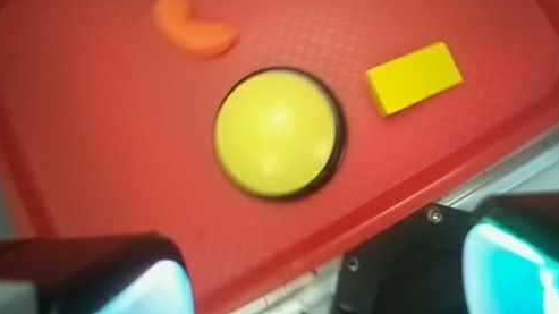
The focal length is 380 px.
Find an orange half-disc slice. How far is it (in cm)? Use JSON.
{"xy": [191, 26], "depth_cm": 26.0}
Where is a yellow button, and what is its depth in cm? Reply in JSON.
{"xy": [278, 132], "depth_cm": 22.5}
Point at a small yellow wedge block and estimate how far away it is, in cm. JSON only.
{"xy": [414, 77], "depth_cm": 24.4}
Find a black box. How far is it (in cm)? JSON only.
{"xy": [423, 310], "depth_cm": 18.6}
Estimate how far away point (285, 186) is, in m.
0.229
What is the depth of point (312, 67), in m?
0.261
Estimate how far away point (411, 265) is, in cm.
22.8
